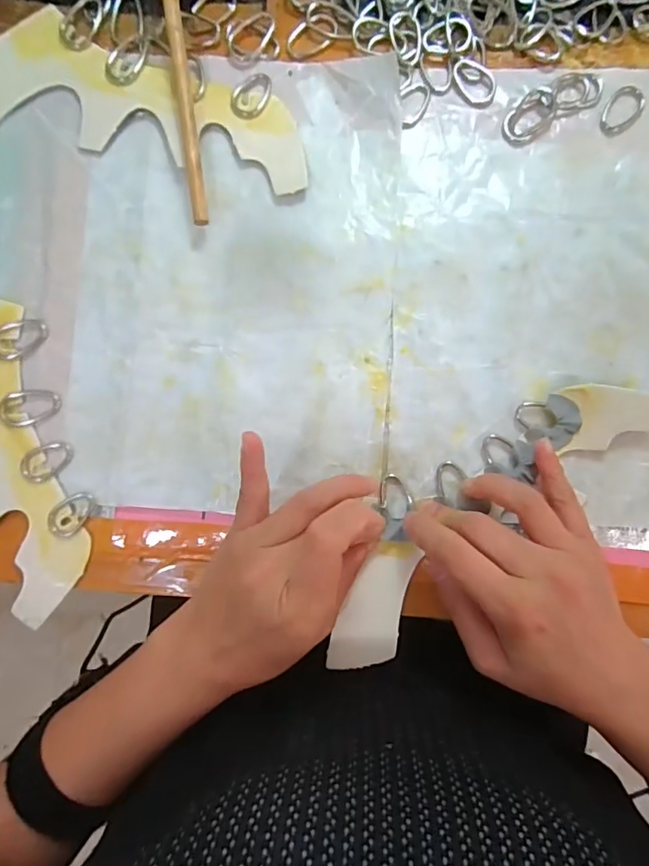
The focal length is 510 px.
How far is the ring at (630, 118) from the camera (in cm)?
29.9
